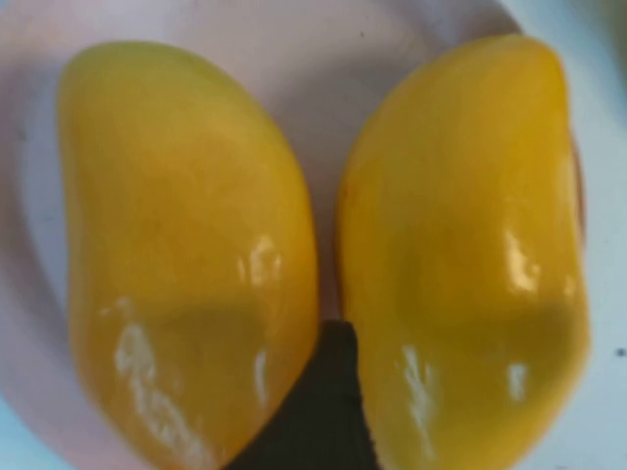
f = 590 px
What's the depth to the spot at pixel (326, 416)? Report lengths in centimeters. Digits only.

8.0

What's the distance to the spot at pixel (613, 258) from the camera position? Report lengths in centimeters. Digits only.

19.8

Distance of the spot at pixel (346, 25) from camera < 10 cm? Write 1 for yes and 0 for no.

0

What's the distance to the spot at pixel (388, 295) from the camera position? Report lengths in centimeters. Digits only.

13.3

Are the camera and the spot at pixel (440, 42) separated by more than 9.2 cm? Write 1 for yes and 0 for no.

1

